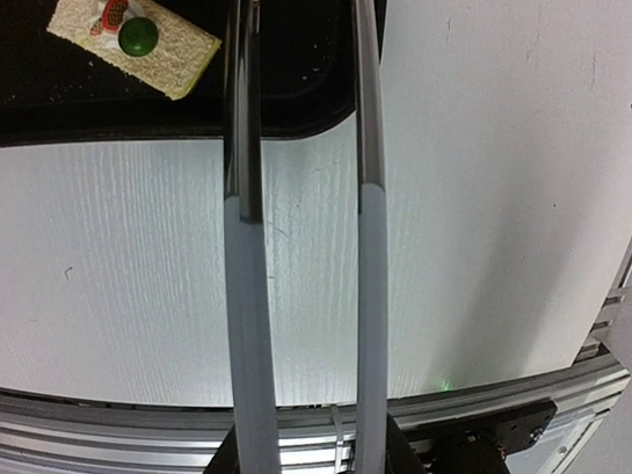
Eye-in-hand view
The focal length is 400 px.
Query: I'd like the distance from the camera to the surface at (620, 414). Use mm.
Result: 298
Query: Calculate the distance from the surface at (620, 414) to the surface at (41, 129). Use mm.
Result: 515
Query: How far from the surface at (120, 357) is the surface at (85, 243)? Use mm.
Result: 85
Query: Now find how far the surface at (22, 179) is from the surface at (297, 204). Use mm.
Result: 150
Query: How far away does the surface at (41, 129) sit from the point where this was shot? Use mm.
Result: 144
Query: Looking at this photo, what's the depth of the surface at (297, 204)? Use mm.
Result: 200
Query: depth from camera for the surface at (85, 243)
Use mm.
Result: 193
